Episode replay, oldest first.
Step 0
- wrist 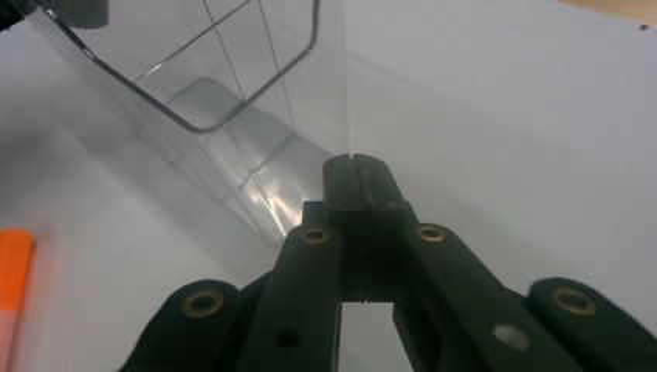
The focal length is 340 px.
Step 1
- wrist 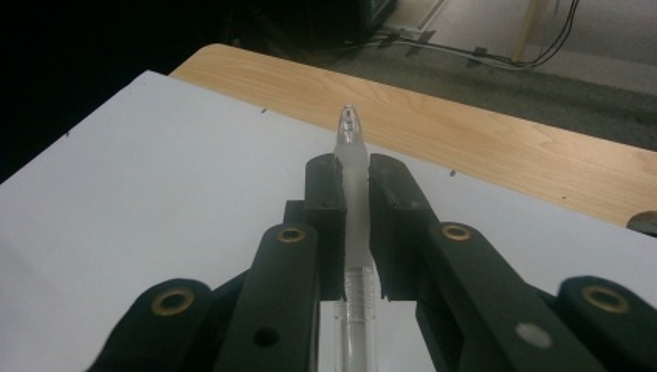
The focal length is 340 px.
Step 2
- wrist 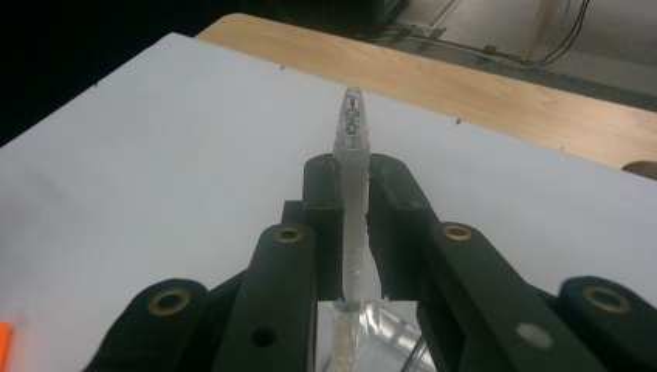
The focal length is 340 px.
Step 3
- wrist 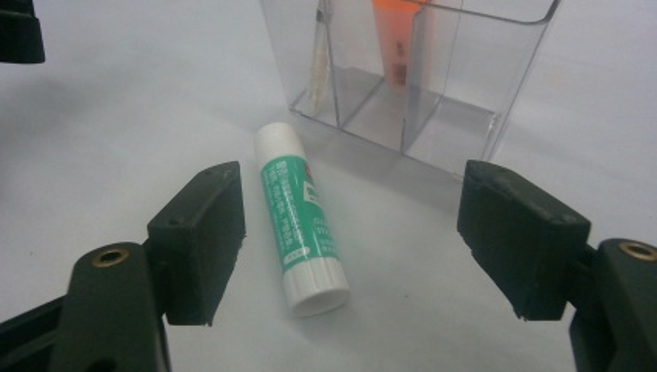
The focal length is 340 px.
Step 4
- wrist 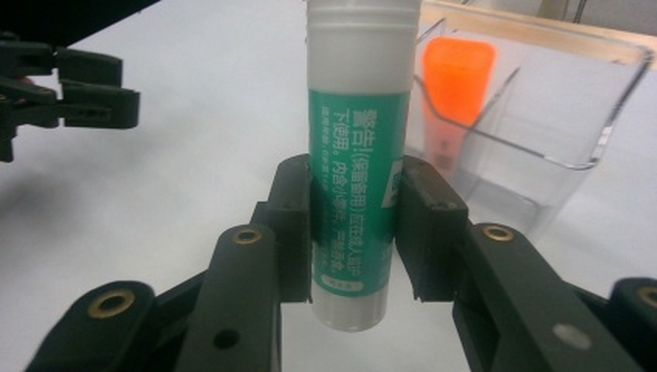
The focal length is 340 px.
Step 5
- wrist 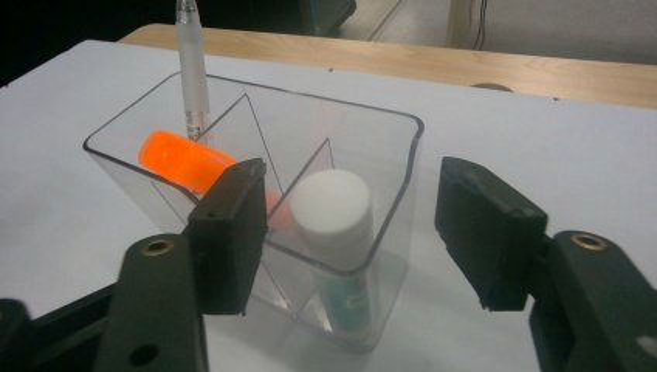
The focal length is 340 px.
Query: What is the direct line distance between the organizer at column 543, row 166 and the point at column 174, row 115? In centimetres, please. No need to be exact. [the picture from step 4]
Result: Straight line: 29 centimeters.
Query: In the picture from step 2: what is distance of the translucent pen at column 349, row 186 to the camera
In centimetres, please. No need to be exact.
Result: Somewhere near 10 centimeters.
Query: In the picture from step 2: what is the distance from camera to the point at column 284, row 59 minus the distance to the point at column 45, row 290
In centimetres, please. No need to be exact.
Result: Roughly 18 centimeters farther from the camera.
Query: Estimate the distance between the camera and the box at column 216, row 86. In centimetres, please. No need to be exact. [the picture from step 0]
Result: The depth is 22 centimeters.
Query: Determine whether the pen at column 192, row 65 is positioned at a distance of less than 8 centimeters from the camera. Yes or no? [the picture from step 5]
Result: No.
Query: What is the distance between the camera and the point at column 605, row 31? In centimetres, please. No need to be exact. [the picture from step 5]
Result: Estimated at 158 centimeters.
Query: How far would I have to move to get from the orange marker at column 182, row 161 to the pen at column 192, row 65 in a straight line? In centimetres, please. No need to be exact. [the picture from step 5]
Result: 6 centimeters or so.
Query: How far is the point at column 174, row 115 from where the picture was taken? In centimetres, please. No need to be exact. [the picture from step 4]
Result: Estimated at 30 centimeters.
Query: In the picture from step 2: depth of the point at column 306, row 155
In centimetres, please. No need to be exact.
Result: The point at column 306, row 155 sits about 30 centimeters away.
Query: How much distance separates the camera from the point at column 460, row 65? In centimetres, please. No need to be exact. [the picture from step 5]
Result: Depth: 36 centimeters.
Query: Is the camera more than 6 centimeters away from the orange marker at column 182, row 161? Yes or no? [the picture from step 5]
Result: Yes.
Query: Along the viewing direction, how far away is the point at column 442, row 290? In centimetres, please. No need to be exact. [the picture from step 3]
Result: Roughly 14 centimeters from the viewpoint.
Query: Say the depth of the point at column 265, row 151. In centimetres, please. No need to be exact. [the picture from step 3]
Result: Around 17 centimeters.
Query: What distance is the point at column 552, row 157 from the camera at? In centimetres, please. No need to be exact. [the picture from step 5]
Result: Maybe 23 centimeters.
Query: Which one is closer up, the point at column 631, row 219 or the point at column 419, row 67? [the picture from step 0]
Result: The point at column 631, row 219 is nearer.
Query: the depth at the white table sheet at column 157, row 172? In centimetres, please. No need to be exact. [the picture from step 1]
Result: I'd say 33 centimeters.
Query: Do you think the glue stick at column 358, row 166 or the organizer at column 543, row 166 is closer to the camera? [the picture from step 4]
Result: The glue stick.
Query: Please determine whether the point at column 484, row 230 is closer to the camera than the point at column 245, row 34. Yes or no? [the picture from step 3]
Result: Yes.
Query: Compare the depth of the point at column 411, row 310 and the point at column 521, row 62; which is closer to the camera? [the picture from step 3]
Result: Looks like the point at column 521, row 62.
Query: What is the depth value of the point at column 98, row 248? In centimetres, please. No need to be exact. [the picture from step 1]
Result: 29 centimeters from the camera.
